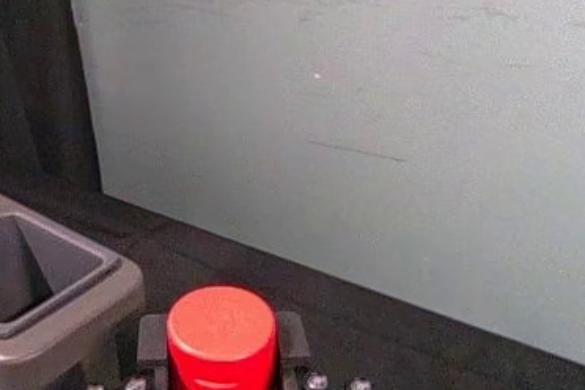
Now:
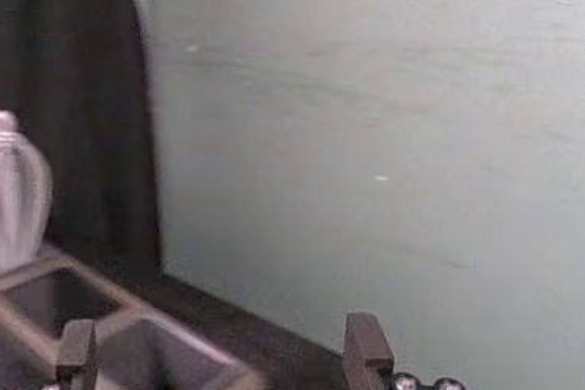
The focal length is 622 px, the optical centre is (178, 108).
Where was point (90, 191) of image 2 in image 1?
[15, 115]
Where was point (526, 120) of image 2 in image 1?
out of view
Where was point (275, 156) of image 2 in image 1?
[206, 62]
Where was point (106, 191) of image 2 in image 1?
[32, 114]
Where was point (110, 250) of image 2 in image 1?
[28, 170]
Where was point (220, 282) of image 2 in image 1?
[160, 200]
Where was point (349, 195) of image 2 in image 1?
[284, 97]
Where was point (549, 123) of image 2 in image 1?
[486, 0]
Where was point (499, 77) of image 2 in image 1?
out of view
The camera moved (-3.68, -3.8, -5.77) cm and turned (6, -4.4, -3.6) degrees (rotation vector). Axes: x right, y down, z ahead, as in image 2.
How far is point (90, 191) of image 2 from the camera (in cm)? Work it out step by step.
In image 1: (15, 115)
Lens distortion: small
With the camera's turn undone = (15, 115) rotated by (-6, 4.4, 3.6) degrees = (62, 171)
Parallax in x = 62 − 90 = -28 px
Pixels from centre = 62 − 178 = -116 px
Depth = (focal length × move right − pixels from centre × move ahead) ÷ parallax = (622 × (-3.68) − (-116) × (-5.77)) ÷ (-28) = (-2288.96 − 669.32) ÷ (-28) = -2958.28 ÷ (-28) = 105.7 cm
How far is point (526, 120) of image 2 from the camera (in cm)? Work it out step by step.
In image 1: out of view, so can't triangulate
Depth ≈ 65.6 cm
